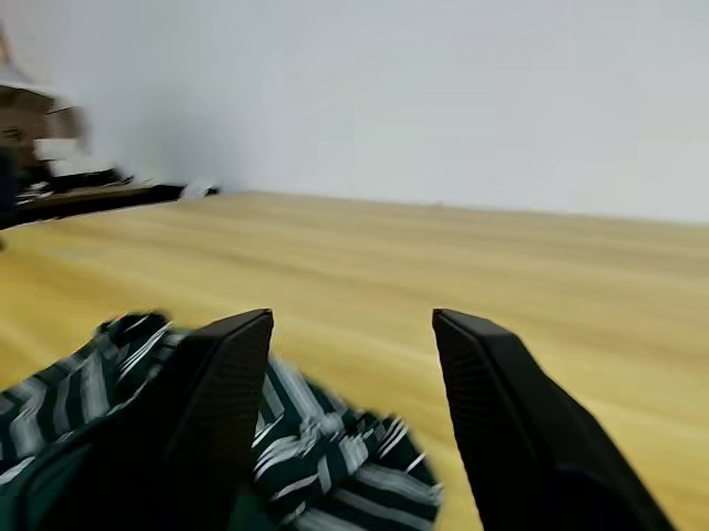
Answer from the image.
<question>does the spot at pixel (379, 363) exceed 0.2 m in distance from the camera
Write 1 for yes and 0 for no.</question>
<answer>1</answer>
<question>I'd like the distance from the camera to the spot at pixel (213, 281). (Unit: metres)</question>
<answer>around 0.403 m</answer>
<question>Is the spot at pixel (445, 455) further away from the camera than the spot at pixel (490, 379)? Write 1 for yes and 0 for no.</question>
<answer>1</answer>
